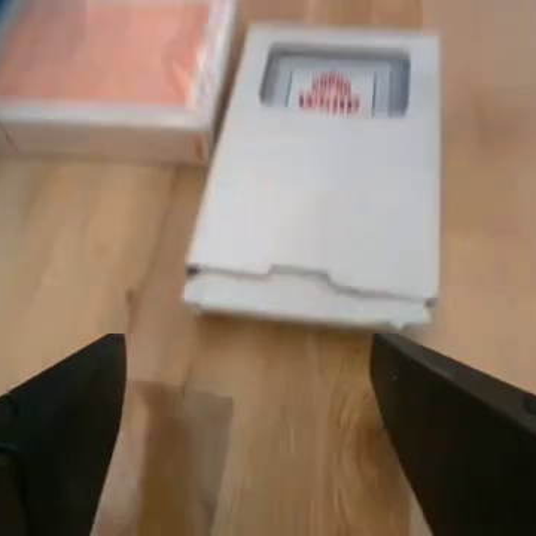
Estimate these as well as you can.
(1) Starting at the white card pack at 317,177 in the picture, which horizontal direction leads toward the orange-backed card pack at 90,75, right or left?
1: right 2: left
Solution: 2
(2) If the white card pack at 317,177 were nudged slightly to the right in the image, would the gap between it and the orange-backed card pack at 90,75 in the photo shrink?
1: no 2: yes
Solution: 1
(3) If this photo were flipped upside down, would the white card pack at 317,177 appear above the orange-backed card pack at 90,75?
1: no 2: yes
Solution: 2
